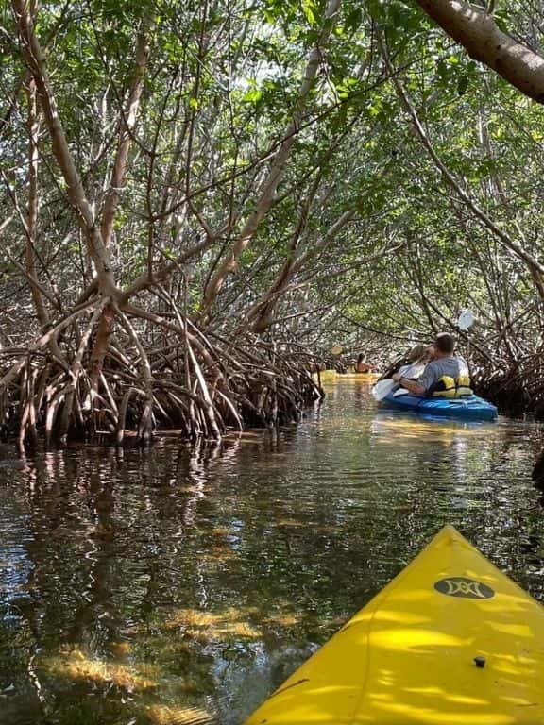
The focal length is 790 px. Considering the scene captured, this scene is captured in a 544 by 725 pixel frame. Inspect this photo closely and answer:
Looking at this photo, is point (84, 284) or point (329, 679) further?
point (84, 284)

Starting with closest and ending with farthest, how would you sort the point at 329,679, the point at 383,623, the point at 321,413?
the point at 329,679 < the point at 383,623 < the point at 321,413

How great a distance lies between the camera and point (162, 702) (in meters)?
2.19

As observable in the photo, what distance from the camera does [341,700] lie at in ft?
5.06

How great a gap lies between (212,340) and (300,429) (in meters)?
1.39

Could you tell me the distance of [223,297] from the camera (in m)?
15.5

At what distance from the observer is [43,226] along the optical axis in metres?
9.46

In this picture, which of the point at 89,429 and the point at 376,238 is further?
the point at 376,238

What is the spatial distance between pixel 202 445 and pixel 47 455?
1.33 metres

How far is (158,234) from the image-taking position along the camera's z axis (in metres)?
8.21

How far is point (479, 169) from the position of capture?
278 inches

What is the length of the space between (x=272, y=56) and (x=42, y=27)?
224cm

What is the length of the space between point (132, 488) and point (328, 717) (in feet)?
11.9

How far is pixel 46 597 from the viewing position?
9.65 ft

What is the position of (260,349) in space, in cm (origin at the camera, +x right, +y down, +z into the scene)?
(-16, -17, 1066)

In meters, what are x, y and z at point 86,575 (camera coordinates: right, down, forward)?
(-0.76, 0.87, 3.21)

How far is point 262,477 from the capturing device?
5.47m

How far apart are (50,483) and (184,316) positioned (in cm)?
244

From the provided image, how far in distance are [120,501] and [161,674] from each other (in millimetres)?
2309

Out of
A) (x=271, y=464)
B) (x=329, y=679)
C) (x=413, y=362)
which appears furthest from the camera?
(x=413, y=362)

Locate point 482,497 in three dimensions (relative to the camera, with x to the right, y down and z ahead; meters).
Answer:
(1.30, 0.83, 4.88)

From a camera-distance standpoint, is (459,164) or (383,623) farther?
(459,164)

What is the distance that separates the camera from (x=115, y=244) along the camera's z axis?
34.9 ft
